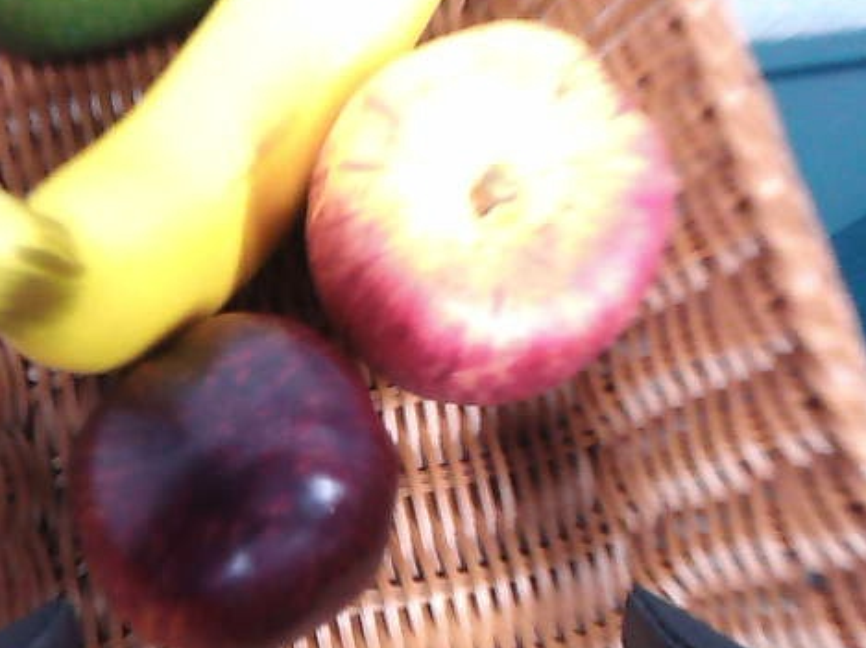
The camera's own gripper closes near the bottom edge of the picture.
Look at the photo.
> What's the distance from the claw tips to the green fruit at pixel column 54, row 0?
14.6 cm.
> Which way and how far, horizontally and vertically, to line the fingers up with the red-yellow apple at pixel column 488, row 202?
Right 2.3 cm / up 5.5 cm.
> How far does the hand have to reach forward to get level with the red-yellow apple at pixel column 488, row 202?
4.7 cm.
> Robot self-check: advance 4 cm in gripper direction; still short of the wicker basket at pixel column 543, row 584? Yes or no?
Yes.
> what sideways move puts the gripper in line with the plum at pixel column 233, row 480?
Left 2.0 cm.
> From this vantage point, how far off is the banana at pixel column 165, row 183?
14.9 cm.
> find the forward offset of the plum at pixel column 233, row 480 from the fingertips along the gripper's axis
1.5 cm.
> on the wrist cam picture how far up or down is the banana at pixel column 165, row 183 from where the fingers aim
Up 5.8 cm.
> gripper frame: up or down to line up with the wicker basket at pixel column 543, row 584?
Down.
